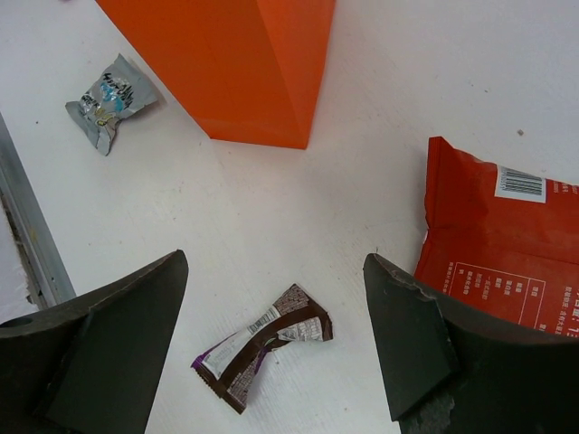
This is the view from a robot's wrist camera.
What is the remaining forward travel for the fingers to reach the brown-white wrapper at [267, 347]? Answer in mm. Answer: It's 33 millimetres.
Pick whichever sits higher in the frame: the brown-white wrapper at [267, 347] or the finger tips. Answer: In the frame, the finger tips appear higher than the brown-white wrapper at [267, 347].
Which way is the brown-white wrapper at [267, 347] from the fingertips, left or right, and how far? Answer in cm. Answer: My estimate is 1.4 centimetres left.
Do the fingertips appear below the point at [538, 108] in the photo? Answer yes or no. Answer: Yes.
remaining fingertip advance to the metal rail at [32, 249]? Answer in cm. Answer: Approximately 15.0 centimetres.
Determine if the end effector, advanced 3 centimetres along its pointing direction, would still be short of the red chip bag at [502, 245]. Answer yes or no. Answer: Yes.
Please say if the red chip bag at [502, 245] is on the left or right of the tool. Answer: Easy: right.
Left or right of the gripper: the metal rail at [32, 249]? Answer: Left, as far as I can tell.
